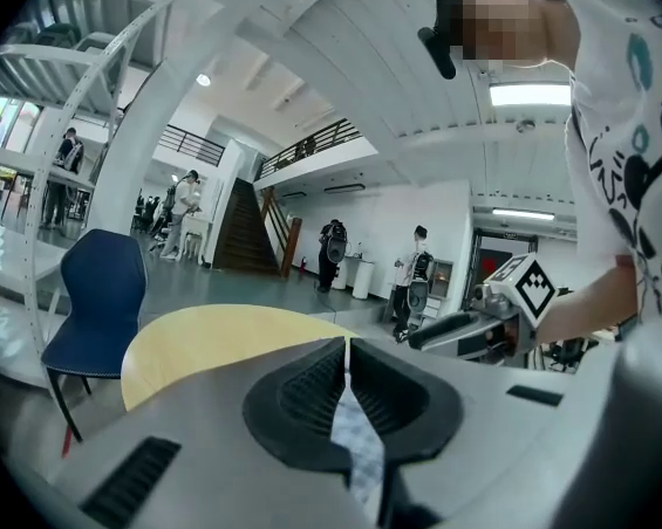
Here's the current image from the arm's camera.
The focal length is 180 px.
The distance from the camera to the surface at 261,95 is 193.5in.
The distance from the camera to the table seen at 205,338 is 14.3in.
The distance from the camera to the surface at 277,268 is 148.2in.
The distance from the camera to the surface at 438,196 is 109.1in.
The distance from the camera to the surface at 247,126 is 208.9in.
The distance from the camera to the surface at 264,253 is 150.1in.
